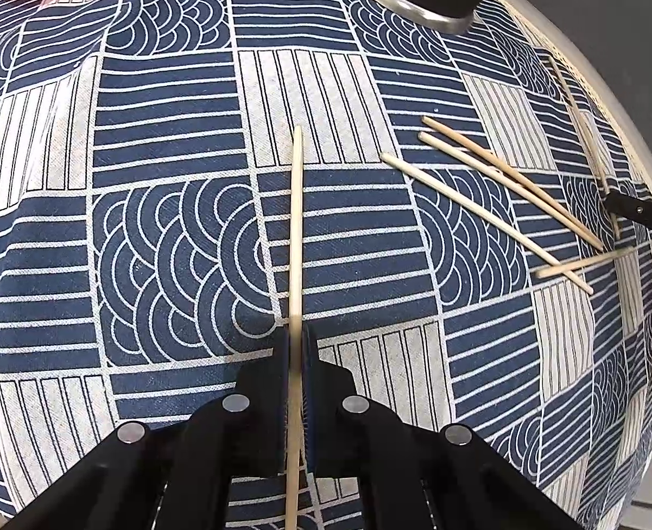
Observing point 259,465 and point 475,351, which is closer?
point 259,465

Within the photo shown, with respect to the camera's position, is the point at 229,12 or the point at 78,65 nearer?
the point at 78,65

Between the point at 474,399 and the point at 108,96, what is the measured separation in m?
0.253

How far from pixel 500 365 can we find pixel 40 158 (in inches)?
10.74

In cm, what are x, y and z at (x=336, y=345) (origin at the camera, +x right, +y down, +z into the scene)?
(0.5, 3.5, 14.5)

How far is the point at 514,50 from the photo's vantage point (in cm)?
24.2

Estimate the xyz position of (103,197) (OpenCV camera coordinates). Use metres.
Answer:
(-0.097, -0.030, 0.122)

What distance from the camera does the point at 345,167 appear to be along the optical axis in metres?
0.158

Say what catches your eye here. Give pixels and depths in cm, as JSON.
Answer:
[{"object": "chopstick", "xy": [294, 227], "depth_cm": 14.2}, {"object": "cloth", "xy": [162, 131], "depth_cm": 13.3}]

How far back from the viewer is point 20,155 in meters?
0.108

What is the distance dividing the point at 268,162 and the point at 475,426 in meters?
0.181

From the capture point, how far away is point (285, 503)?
0.413 ft

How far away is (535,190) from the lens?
0.202m

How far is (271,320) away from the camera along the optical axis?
0.454 feet

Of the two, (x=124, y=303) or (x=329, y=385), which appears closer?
(x=329, y=385)

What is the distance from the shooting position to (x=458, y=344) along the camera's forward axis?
0.166 m

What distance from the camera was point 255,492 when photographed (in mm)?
124

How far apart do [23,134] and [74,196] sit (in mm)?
55
